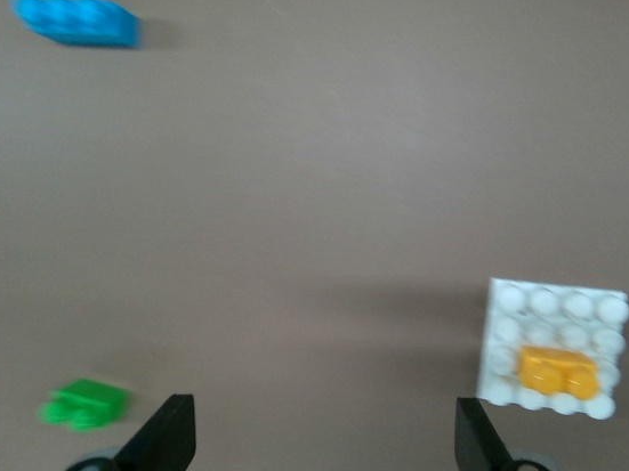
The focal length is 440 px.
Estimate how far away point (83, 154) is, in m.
0.497
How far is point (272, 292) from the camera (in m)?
0.481
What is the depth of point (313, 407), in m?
0.488
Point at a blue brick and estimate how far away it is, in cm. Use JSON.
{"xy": [79, 19], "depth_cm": 43.6}
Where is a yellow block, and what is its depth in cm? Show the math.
Pixel: (550, 371)
Opposite edges: (556, 392), (562, 350)
Apparent size = sqrt((562 - 556)**2 + (392 - 350)**2) = 42 px
Actual size ~ 4.1 cm
Depth = focal length * actual size / apparent size = 440 * 4.1 / 42 = 43.0 cm
